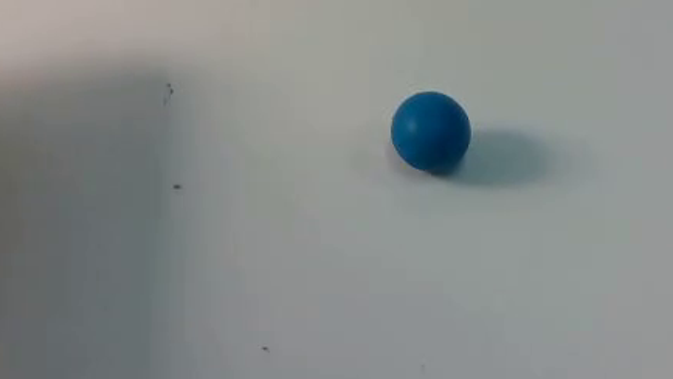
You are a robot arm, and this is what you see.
Prompt: Quick one: is the small blue ball at (430, 129) under 94 mm wide? Reply YES or NO.
Response: YES

Prompt: How far is the small blue ball at (430, 129) from where the picture was taken?
Response: 496 mm, roughly.

